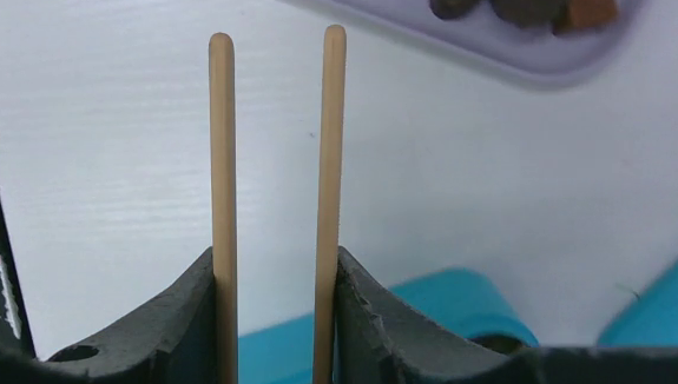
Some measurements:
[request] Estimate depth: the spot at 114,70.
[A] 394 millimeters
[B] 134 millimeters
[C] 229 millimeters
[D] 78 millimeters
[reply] [C]
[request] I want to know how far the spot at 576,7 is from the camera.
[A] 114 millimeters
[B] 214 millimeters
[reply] [B]
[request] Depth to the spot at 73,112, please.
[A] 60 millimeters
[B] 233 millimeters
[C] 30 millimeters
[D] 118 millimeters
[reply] [B]
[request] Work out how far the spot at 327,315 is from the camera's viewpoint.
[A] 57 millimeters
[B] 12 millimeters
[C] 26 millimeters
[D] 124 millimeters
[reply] [D]
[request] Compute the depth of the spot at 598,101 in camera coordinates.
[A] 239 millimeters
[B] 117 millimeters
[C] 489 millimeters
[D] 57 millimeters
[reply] [A]
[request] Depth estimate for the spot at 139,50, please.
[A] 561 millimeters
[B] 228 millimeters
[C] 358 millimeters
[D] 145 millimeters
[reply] [B]
